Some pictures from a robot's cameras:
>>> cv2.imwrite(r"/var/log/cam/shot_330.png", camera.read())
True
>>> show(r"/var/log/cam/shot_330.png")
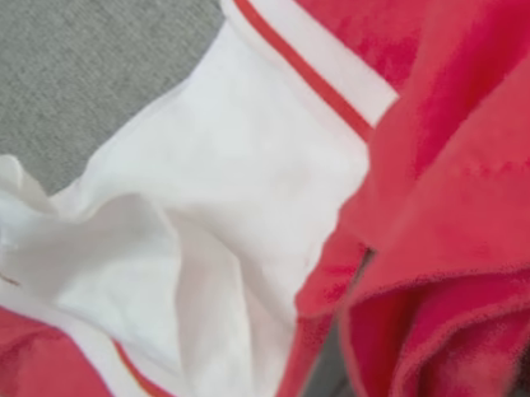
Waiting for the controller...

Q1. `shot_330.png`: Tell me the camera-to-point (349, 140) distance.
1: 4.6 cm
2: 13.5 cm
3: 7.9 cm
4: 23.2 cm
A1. 2

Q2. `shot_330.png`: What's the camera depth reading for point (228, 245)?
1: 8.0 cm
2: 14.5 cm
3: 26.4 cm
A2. 2

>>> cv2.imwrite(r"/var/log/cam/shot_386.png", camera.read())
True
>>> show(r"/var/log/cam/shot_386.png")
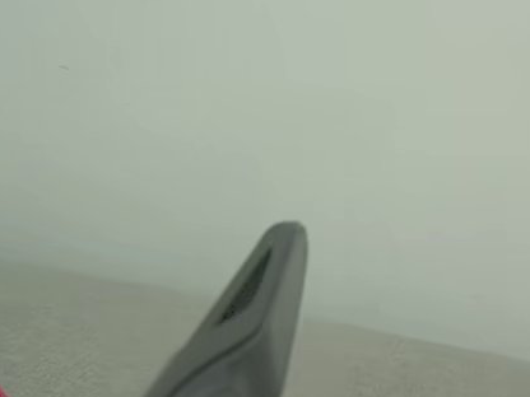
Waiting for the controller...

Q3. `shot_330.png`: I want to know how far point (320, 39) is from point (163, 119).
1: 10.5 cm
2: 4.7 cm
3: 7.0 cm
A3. 2

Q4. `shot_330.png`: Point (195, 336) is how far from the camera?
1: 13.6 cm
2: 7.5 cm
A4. 1

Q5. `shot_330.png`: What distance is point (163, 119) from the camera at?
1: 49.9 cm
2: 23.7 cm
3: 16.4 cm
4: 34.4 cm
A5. 3

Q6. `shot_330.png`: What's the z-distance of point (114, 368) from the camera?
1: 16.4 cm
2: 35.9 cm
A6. 1

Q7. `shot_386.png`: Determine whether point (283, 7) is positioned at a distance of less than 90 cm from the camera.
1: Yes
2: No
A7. 1

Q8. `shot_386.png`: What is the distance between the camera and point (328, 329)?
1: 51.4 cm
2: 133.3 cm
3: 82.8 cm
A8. 1

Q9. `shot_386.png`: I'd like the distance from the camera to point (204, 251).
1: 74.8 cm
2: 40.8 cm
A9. 1

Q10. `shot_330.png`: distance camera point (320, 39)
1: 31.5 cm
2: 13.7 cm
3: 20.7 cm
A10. 2

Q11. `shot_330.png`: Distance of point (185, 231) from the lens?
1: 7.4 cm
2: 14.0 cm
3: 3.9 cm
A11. 2

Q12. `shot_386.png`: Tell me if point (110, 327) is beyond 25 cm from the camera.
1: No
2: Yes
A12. 2

